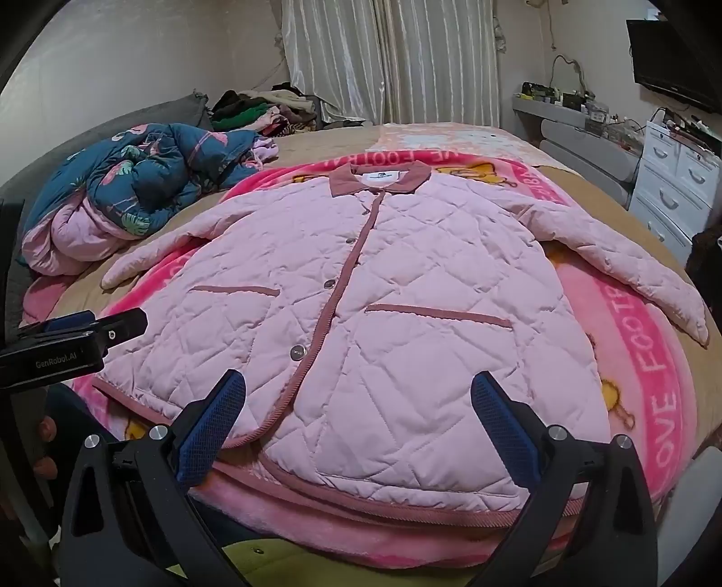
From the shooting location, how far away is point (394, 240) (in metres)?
0.373

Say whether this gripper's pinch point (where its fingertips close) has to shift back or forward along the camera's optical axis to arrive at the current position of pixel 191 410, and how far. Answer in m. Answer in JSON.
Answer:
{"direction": "back", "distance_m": 0.053}

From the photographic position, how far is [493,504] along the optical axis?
126 mm

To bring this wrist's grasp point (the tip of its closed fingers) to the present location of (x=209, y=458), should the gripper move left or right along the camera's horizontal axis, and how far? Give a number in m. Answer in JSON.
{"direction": "left", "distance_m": 0.051}

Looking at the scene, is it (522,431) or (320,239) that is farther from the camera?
(320,239)

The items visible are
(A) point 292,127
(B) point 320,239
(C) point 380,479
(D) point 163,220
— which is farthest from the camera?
(A) point 292,127

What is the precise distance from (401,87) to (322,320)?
2788 millimetres

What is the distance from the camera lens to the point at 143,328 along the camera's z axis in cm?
14.6

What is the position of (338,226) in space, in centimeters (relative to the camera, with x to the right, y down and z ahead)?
(-3.3, -11.3, 43.5)

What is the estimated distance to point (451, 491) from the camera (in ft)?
0.458

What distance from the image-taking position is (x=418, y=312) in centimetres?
25.5

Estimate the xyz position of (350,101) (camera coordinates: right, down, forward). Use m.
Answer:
(-0.086, -1.989, 2.312)

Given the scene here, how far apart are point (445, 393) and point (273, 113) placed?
7.843 feet

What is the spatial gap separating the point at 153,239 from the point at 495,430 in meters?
0.942

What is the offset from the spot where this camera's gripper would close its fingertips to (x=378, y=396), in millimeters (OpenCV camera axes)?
(13, 35, 60)

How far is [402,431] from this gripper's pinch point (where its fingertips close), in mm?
71

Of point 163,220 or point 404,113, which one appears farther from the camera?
point 404,113

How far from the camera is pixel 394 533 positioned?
144 millimetres

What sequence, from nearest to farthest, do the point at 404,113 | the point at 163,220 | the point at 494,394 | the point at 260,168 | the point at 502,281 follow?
1. the point at 494,394
2. the point at 502,281
3. the point at 163,220
4. the point at 260,168
5. the point at 404,113

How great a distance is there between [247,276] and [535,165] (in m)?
0.905

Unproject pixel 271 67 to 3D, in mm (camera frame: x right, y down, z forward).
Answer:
(-911, -2384, 2039)

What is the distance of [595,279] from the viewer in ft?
0.956

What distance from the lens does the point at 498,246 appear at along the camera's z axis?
0.328 meters

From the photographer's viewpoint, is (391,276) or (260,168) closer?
(391,276)

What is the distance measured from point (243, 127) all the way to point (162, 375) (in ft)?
7.330

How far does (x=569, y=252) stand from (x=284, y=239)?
1.484 feet

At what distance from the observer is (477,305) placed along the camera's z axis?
0.859ft
